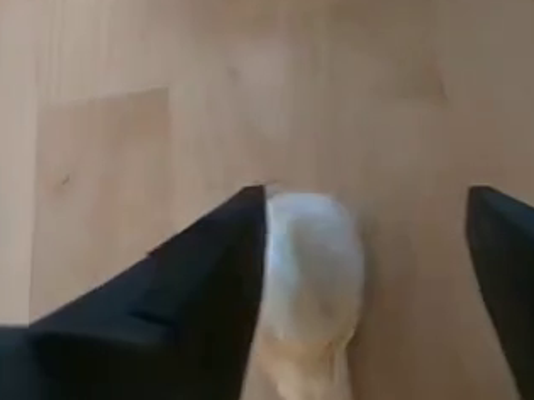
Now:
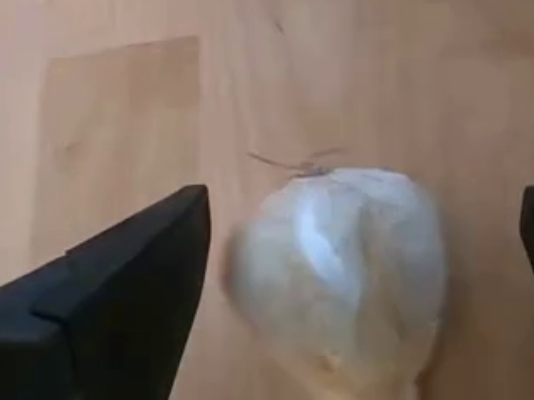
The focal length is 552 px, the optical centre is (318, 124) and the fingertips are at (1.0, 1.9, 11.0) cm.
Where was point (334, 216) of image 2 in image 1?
[280, 228]
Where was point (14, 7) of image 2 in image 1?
[8, 64]
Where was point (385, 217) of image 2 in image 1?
[316, 230]
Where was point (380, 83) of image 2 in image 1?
[315, 121]
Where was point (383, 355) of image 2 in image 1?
[316, 331]
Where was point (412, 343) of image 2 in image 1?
[339, 322]
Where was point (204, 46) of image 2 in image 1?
[173, 95]
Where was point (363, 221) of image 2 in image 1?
[299, 233]
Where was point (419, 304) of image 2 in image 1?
[343, 293]
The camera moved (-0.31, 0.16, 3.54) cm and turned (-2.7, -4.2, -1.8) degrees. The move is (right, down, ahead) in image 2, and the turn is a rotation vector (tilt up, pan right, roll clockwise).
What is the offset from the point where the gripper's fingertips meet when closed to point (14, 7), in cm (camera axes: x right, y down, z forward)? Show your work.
Same point in image 1: (8, 64)
Lens distortion: small
With the camera's turn undone = (8, 64) rotated by (2.7, 4.2, 1.8) degrees = (60, 31)
Disparity in x = 60 - 14 = 46 px
Pixels from centre = 60 - 318 = -258 px
Depth = (focal length * move right - pixels from centre * move ahead) / disparity = (552 * (-0.31) - (-258) * 3.54) / 46 = (-171.12 - (-913.32)) / 46 = 742.2 / 46 = 16.1 cm
Right of the camera = (x - centre x) * depth / focal length = (14 - 318) * 16.1 / 552 = -8.9 cm
Down from the camera = (y - centre y) * depth / focal length = (7 - 124) * 16.1 / 552 = -3.4 cm
From the fingertips = (right, down, depth) - fingertips = (-8.9, -3.4, 16.1) - (1.0, 1.9, 11.0) = (-9.9, -5.3, 5.1) cm
Between the fingers? no
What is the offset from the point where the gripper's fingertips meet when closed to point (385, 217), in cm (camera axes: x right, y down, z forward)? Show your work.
Same point in image 1: (316, 230)
Lens distortion: small
With the camera's turn undone = (316, 230) rotated by (2.7, 4.2, 1.8) degrees = (353, 204)
Disparity in x = 353 - 385 = -32 px
Pixels from centre = 353 - 318 = 35 px
Depth = (focal length * move right - pixels from centre * move ahead) / disparity = (552 * (-0.31) - 35 * 3.54) / (-32) = (-171.12 - 123.9) / (-32) = -295.02 / (-32) = 9.2 cm
Right of the camera = (x - centre x) * depth / focal length = (385 - 318) * 9.2 / 552 = 1.1 cm
Down from the camera = (y - centre y) * depth / focal length = (217 - 124) * 9.2 / 552 = 1.5 cm
From the fingertips = (right, down, depth) - fingertips = (1.1, 1.5, 9.2) - (1.0, 1.9, 11.0) = (0.1, -0.4, -1.8) cm
Between the fingers? yes
